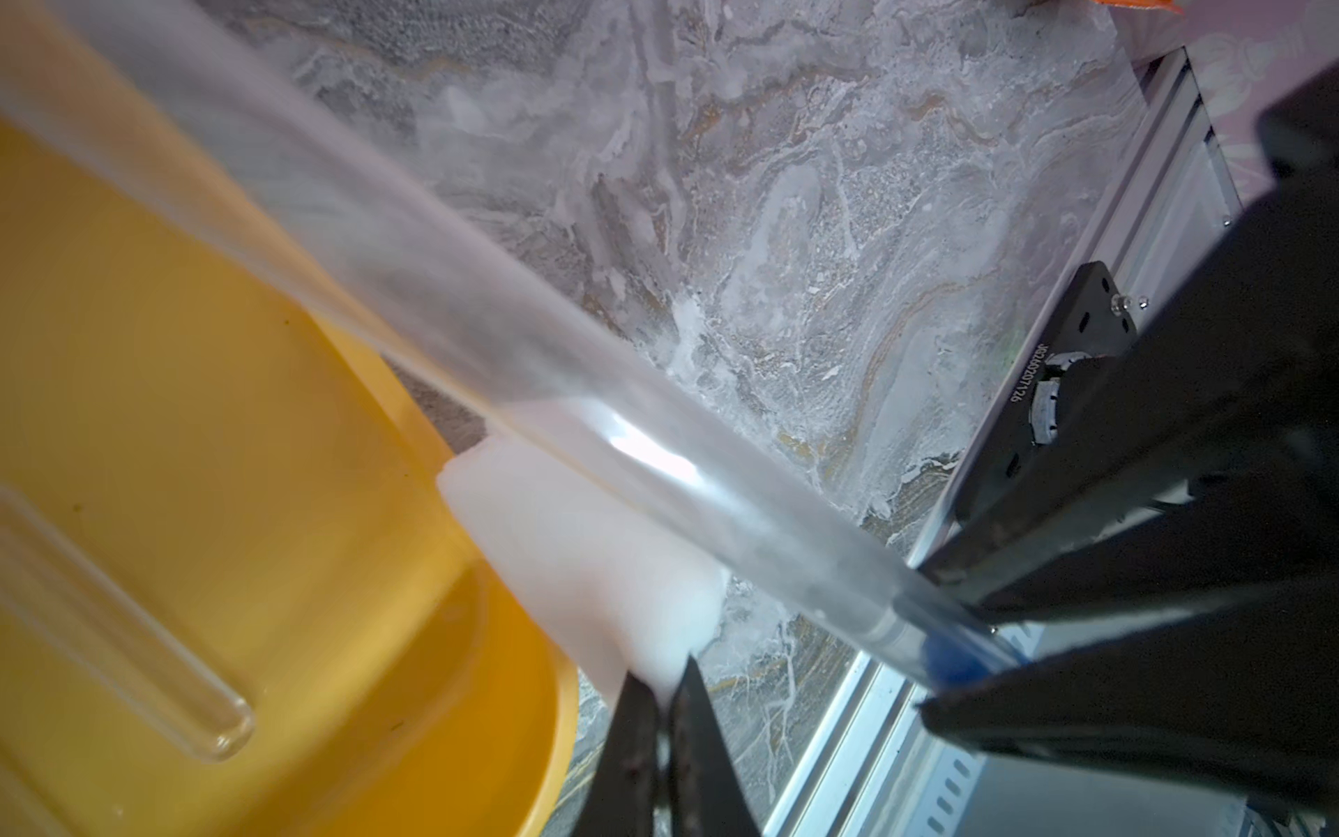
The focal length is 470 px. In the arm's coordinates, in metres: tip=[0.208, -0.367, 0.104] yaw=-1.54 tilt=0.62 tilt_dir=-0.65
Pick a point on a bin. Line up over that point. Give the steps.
Bin: pixel (218, 435)
Where the gripper would land: (567, 555)
Offset right in the picture ≈ -0.100 m
Offset up in the picture ≈ 0.044 m
Picture right, in the arm's axes = (cos(yaw), sin(yaw)) = (cos(-1.54), sin(-1.54)) = (0.031, -1.000)
Picture up, in the arm's axes = (-sin(yaw), cos(yaw)) = (1.000, 0.031)
Move = offset right * picture right + offset up * picture up = -0.100 * (0.031, -1.000) + 0.044 * (1.000, 0.031) = (0.041, 0.101) m
Target = tip + move = (0.208, -0.367) + (0.041, 0.101) = (0.249, -0.266) m
Distance to move = sqrt(0.041^2 + 0.101^2) = 0.109 m
Already lined up (within 0.02 m)? 0.109 >= 0.02, so no
